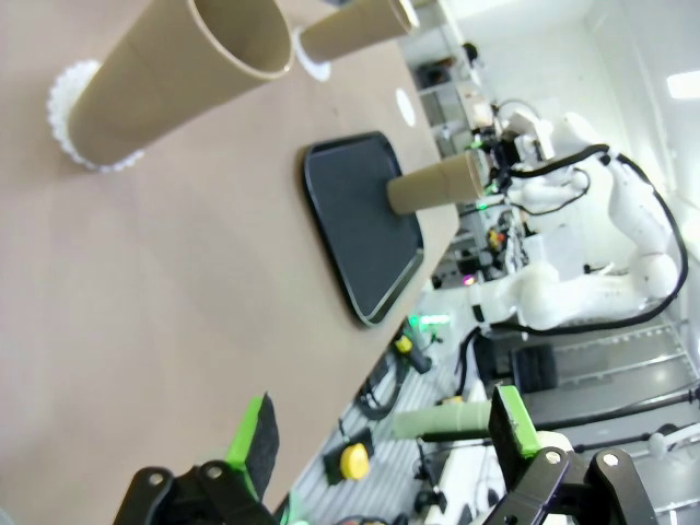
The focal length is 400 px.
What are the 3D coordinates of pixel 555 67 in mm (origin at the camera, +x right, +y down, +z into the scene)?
(2461, -2405, 3912)

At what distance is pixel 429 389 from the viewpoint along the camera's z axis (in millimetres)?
1064

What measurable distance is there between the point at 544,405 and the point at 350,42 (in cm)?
391.5

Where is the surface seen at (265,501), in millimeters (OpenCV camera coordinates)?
(-76, 213, 321)

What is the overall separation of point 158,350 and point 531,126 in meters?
0.810

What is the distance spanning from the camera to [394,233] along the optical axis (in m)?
0.698

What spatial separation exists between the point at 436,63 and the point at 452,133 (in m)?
2.940

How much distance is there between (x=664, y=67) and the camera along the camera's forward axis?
245.0cm

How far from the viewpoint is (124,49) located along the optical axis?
0.171 meters

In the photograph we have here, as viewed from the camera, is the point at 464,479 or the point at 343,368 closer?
the point at 343,368

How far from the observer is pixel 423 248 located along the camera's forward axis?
0.780 metres

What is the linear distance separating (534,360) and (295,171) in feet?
10.735

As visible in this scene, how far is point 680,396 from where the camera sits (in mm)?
2708

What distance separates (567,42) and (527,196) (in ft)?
10.296

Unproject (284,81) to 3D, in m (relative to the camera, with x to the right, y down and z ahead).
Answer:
(-0.085, -0.251, 0.492)

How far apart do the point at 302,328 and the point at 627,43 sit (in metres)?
4.538

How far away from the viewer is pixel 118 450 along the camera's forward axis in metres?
0.222

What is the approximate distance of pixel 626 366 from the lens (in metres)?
3.388

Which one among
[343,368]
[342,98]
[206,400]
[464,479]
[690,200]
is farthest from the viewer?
[690,200]

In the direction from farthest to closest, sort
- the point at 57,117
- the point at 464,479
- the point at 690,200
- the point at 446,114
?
the point at 446,114 > the point at 690,200 > the point at 464,479 > the point at 57,117

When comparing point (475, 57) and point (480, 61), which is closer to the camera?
point (475, 57)

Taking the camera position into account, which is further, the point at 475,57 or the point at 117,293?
the point at 475,57

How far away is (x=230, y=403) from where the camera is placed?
1.051 feet
